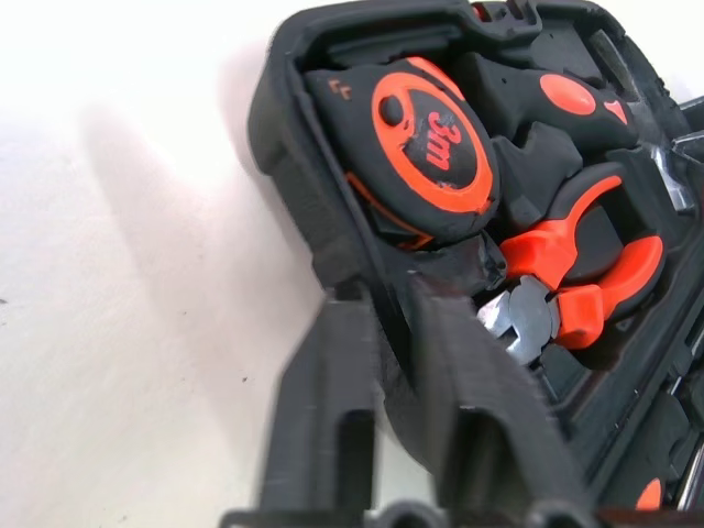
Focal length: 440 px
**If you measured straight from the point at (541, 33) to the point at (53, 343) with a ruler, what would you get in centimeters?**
Roughly 22.3 cm

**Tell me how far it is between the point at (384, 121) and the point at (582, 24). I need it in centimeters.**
Roughly 17.9 cm

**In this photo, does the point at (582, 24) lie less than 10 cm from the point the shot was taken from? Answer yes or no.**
No

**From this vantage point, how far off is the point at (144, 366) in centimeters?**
Roughly 10.1 cm

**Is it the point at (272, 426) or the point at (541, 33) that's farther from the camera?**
The point at (541, 33)

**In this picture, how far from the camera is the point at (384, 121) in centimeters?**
Roughly 11.2 cm

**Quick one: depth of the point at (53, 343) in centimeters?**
Roughly 9.3 cm

